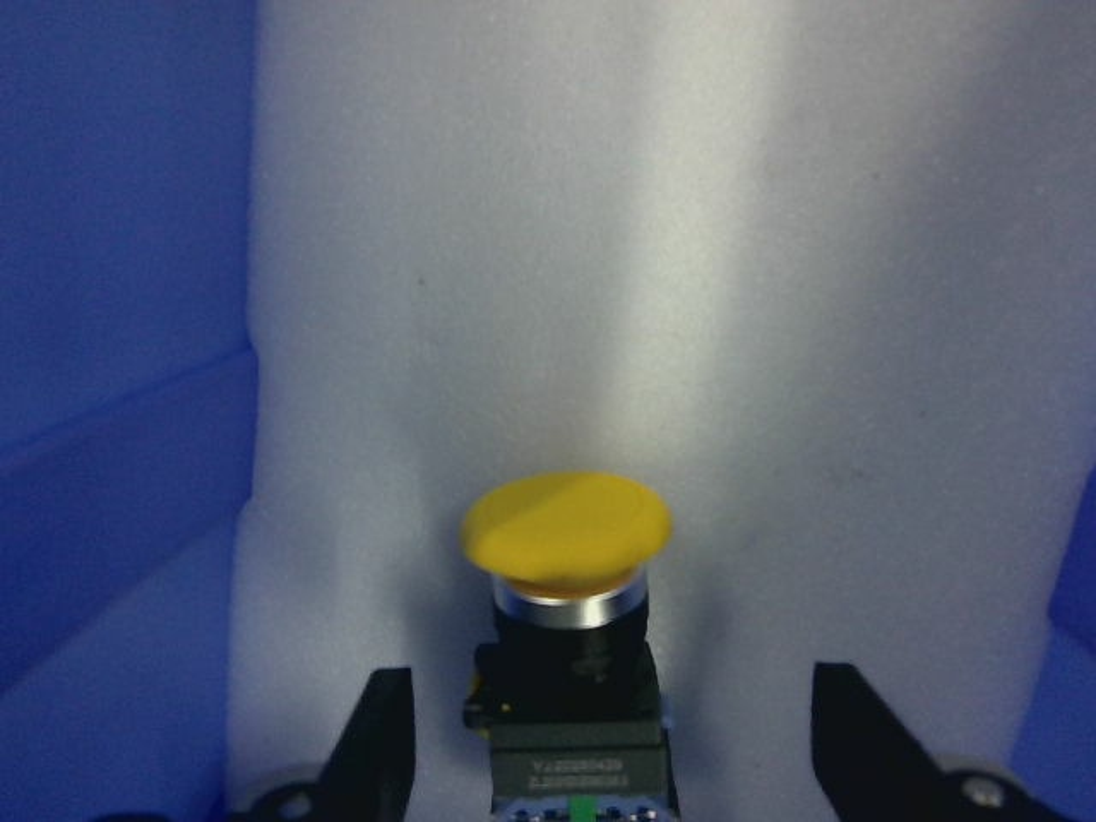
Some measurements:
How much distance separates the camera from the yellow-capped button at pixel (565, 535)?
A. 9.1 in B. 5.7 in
B
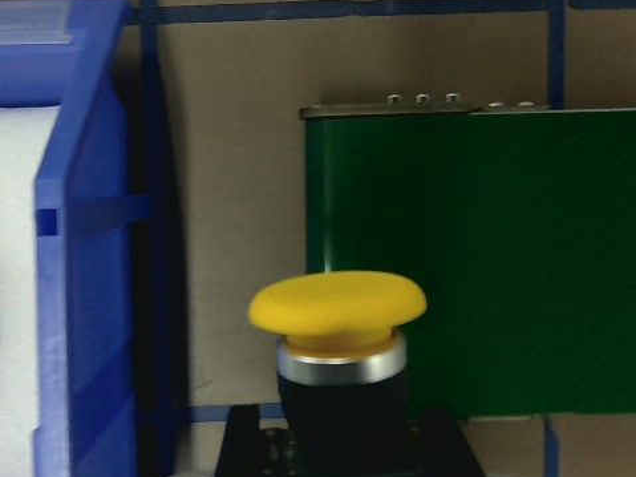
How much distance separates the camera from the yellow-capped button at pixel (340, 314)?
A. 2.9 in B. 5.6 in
B
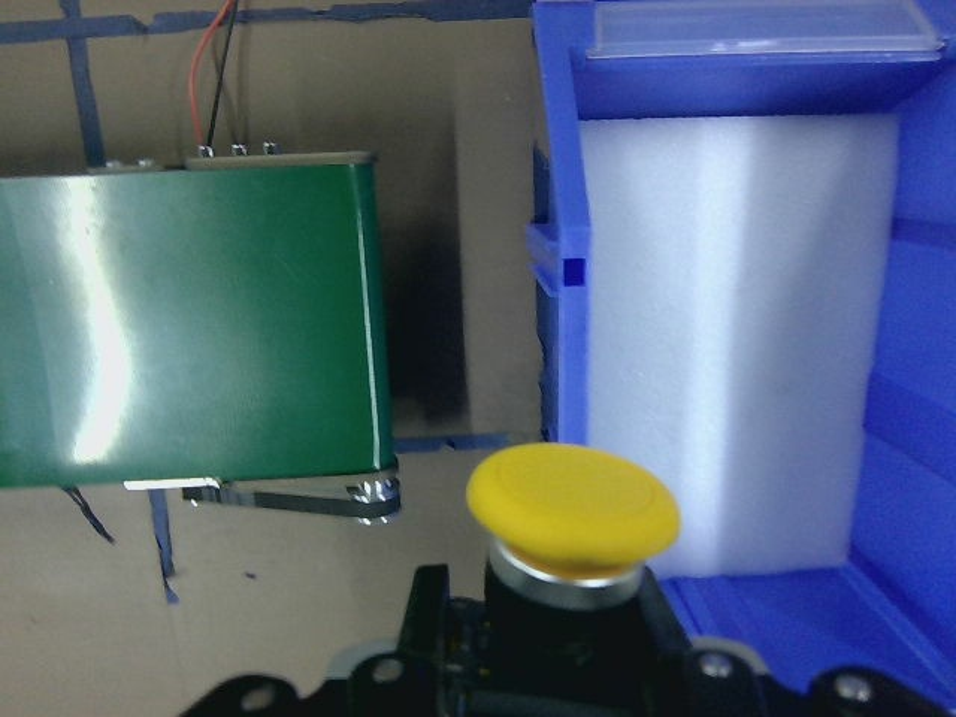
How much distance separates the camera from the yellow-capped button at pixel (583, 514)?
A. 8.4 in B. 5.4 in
B
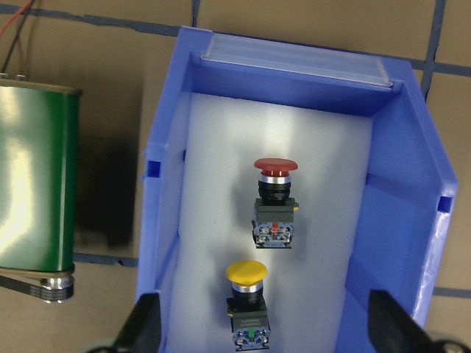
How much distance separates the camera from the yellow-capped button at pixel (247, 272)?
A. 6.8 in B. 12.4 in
B
